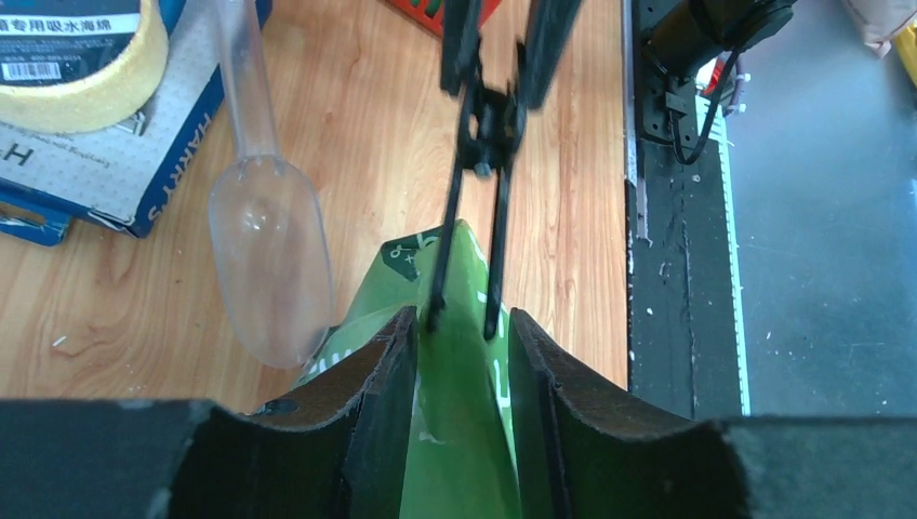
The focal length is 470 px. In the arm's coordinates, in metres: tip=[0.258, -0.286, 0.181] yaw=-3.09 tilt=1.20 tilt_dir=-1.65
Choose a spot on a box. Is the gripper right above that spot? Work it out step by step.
Box: pixel (100, 177)
Where the gripper would land: (462, 318)
Error right in the picture ≈ -0.159 m
Error up in the picture ≈ 0.084 m
Picture right, in the arm's axes = (cos(yaw), sin(yaw)) = (cos(-3.09), sin(-3.09)) = (-0.999, -0.052)
Picture up, in the arm's axes = (-sin(yaw), cos(yaw)) = (0.052, -0.999)
Move = error right × picture right + error up × picture up = -0.159 × (-0.999, -0.052) + 0.084 × (0.052, -0.999) = (0.163, -0.076) m
Target = tip + move = (0.258, -0.286) + (0.163, -0.076) = (0.421, -0.362) m
Length of the move = √(0.163² + (-0.076)²) = 0.180 m
Lined up (within 0.02 m)? 0.180 ≥ 0.02, so no
